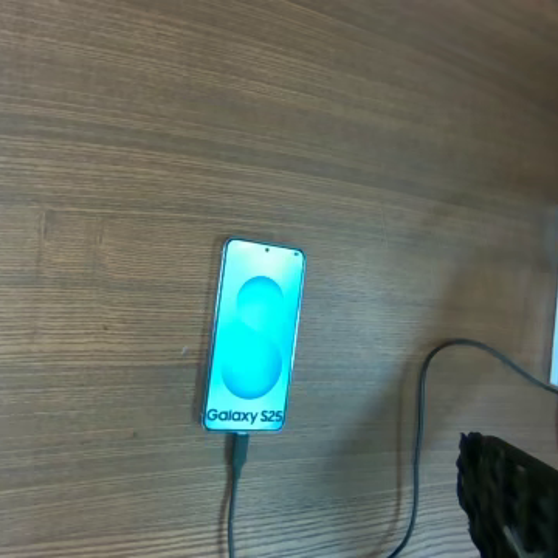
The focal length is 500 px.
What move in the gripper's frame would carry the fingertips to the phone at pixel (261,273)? right: 2.1 cm; down: 9.4 cm; forward: 28.1 cm
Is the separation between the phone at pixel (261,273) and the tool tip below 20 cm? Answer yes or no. no
